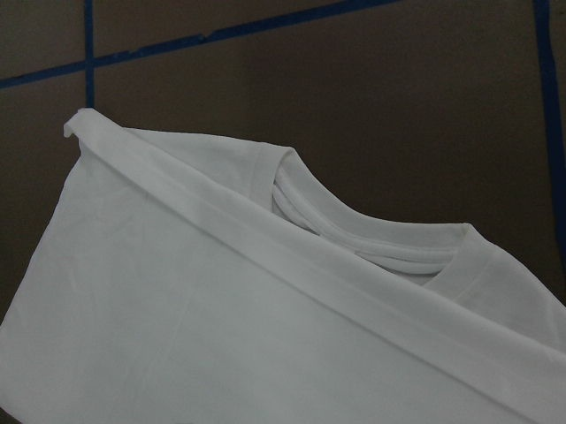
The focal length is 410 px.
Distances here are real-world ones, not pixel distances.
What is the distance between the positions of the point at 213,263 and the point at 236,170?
8.1 centimetres

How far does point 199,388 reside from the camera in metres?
0.34

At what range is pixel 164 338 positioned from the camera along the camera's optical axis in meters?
0.35

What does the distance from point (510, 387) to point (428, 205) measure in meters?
0.13

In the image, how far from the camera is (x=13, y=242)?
1.361ft

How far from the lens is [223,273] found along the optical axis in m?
0.34

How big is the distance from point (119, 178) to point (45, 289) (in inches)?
5.20

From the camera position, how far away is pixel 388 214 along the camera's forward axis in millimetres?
309

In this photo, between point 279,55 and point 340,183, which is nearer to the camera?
point 340,183

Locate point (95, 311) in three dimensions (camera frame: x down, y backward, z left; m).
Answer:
(0.093, -0.376, 0.173)

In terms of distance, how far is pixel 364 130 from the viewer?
318mm

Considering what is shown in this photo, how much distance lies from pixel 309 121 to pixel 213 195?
0.10 m

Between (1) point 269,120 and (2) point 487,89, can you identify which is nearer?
(2) point 487,89

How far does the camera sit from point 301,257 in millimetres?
323

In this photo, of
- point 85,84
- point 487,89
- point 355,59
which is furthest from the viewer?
point 85,84

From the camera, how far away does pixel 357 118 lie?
32.0cm

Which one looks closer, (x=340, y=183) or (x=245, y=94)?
(x=340, y=183)

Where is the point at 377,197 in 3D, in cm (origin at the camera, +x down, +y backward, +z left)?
(-1.0, -31.2, -7.1)

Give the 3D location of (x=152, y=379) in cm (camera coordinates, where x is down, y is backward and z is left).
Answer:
(14.5, -35.2, 11.3)

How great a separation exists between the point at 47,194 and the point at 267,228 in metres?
0.24

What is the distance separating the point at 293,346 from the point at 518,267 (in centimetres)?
17.2

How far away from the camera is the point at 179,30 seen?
1.225ft

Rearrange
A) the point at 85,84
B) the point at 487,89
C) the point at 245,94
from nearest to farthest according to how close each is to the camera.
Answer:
the point at 487,89 → the point at 245,94 → the point at 85,84
